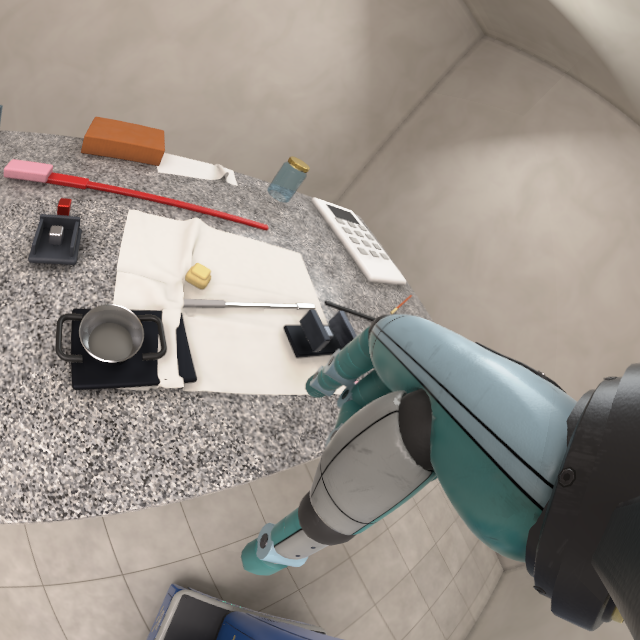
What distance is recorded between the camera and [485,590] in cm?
125.0

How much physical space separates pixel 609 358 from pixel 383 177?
2.230m

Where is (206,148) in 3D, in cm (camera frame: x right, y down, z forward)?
(-80.8, -122.0, 180.5)

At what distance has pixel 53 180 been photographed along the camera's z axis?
1.495ft

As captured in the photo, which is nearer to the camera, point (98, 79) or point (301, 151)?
point (98, 79)

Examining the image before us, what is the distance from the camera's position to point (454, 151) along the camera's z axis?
1909 millimetres

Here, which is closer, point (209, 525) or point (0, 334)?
point (0, 334)

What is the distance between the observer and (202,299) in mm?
551

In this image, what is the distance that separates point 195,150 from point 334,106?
3.564 feet

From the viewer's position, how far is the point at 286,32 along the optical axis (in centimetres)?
127.5

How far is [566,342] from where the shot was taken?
4.598 feet

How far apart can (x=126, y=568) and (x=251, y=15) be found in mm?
2664

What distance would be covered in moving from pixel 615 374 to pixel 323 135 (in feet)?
8.722

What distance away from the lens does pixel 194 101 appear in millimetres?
1466

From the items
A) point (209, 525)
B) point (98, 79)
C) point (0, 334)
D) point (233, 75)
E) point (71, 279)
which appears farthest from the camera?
point (233, 75)

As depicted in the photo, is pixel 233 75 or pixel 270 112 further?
pixel 270 112

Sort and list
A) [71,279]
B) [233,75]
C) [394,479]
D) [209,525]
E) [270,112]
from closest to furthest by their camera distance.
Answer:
1. [394,479]
2. [71,279]
3. [209,525]
4. [233,75]
5. [270,112]

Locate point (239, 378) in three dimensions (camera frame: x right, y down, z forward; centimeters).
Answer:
(-14.1, 10.3, 51.1)

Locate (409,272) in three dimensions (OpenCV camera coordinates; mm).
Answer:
(692, -367, 2245)

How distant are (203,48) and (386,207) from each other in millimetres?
1864

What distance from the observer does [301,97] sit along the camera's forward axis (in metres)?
1.747

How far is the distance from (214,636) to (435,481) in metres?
1.621

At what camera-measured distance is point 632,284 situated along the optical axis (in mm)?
1071
